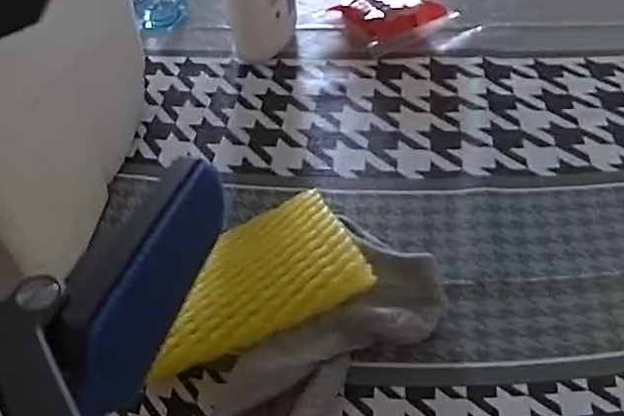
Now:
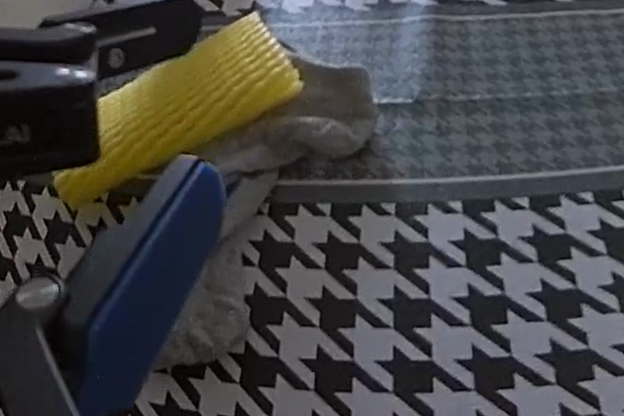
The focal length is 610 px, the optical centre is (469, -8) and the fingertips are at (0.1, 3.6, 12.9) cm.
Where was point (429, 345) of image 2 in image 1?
out of view
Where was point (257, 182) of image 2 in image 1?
[333, 368]
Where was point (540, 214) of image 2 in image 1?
[598, 394]
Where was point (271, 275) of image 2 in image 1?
out of view
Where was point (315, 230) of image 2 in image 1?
[392, 412]
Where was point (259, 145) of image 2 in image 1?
[334, 333]
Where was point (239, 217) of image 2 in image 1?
[321, 403]
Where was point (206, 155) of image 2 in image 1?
[283, 343]
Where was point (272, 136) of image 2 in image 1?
[347, 324]
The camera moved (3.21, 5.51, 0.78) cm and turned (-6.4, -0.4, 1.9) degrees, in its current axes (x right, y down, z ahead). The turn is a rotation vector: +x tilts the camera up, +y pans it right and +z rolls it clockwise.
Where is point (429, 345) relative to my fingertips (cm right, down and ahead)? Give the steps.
In image 1: out of view, so can't triangulate
Depth: about 16.5 cm
Right of the camera: about -1.2 cm
Down from the camera: about 10.9 cm
From the fingertips = (right, down, depth) - fingertips = (-1.2, 10.9, 16.5) - (0.1, 3.6, 12.9) = (-1.3, 7.3, 3.6) cm
Between the fingers? no
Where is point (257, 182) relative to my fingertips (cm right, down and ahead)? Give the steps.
In image 1: (333, 368)
Lens distortion: too large to triangulate
Depth: about 20.8 cm
Right of the camera: about -7.8 cm
Down from the camera: about 7.0 cm
From the fingertips = (right, down, depth) - fingertips = (-7.8, 7.0, 20.8) - (0.1, 3.6, 12.9) = (-7.9, 3.4, 7.9) cm
Between the fingers? no
